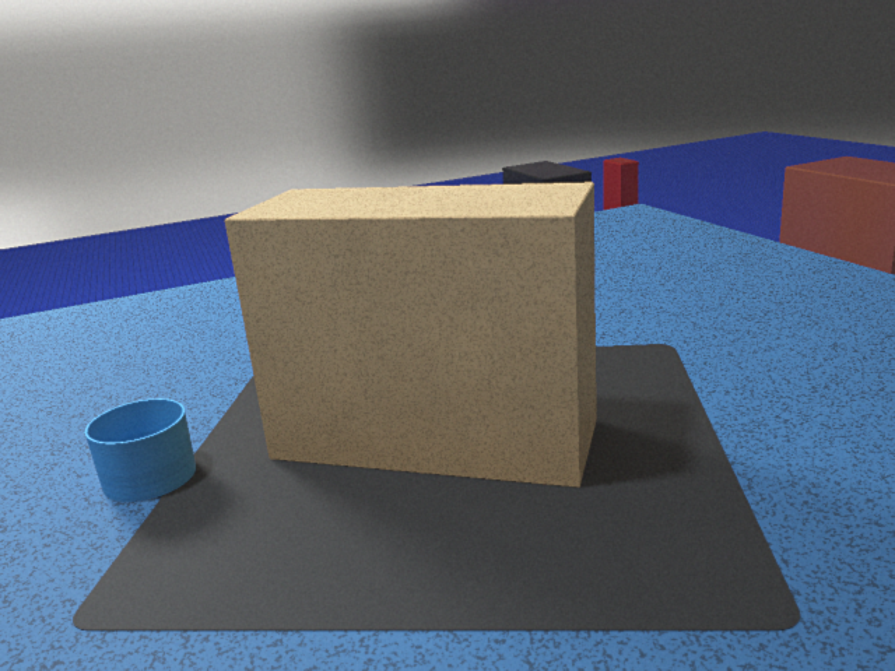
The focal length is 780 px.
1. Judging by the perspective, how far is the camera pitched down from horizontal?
around 22 degrees
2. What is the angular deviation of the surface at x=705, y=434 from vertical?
around 90 degrees
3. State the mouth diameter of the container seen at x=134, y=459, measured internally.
around 61mm
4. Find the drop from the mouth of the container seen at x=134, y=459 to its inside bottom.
around 42mm
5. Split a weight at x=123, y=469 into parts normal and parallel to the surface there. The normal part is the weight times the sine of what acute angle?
around 1 degree
